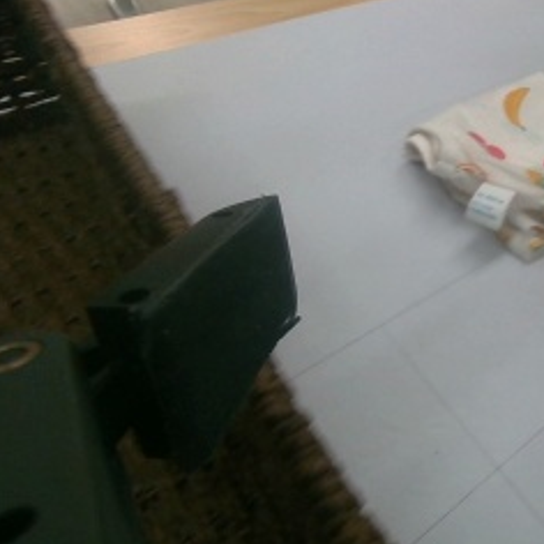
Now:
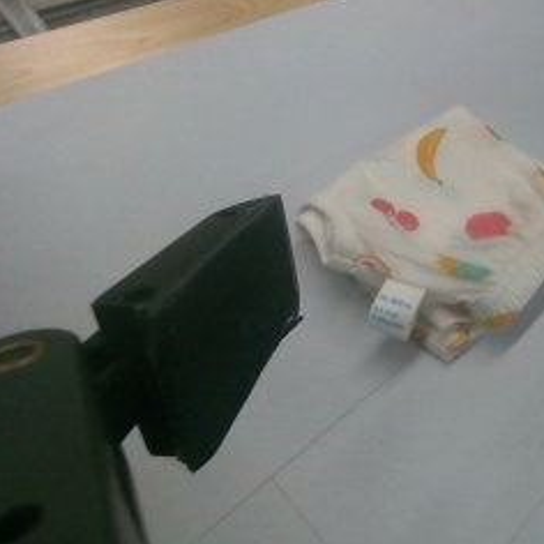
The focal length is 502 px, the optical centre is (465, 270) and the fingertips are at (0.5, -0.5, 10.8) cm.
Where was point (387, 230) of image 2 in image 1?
[480, 154]
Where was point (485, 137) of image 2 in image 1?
out of view
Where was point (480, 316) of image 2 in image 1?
out of view
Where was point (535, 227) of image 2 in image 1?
out of view
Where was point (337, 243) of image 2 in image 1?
[444, 152]
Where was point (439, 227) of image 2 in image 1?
[521, 160]
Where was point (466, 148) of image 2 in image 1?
out of view
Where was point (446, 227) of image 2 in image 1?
[527, 161]
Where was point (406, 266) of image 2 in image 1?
[500, 174]
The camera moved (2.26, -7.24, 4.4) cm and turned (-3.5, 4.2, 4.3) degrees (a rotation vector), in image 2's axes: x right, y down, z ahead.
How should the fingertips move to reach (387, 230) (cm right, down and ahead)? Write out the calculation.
Match in image 1: (480, 154)
Lens distortion: small
Corrected for the turn = (480, 154) rotated by (3.5, -4.2, -4.3) degrees = (433, 122)
Parallax in y = 122 - 230 = -108 px
Pixels from centre = 122 - 270 = -148 px
Depth = (focal length · move down - pixels from centre · move ahead) / parallax = (502 · (-7.24) - (-148) · 4.4) / (-108) = (-3634.48 - (-651.2)) / (-108) = -2983.28 / (-108) = 27.6 cm
Right of the camera = (x - centre x) · depth / focal length = (387 - 465) · 27.6 / 502 = -4.3 cm
Down from the camera = (y - centre y) · depth / focal length = (230 - 270) · 27.6 / 502 = -2.2 cm
Offset = (right, down, depth) - fingertips = (-4.3, -2.2, 27.6) - (0.5, -0.5, 10.8) = (-4.8, -1.7, 16.8) cm
Between the fingers? no
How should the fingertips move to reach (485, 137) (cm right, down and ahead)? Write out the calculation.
Match in image 1: out of view, so can't triangulate
Depth ≈ 34.2 cm
Right of the camera = (x - centre x) · depth / focal length = (485 - 465) · 34.2 / 502 = 1.4 cm
Down from the camera = (y - centre y) · depth / focal length = (137 - 270) · 34.2 / 502 = -9.1 cm
Offset = (right, down, depth) - fingertips = (1.4, -9.1, 34.2) - (0.5, -0.5, 10.8) = (0.9, -8.6, 23.4) cm
Between the fingers? no
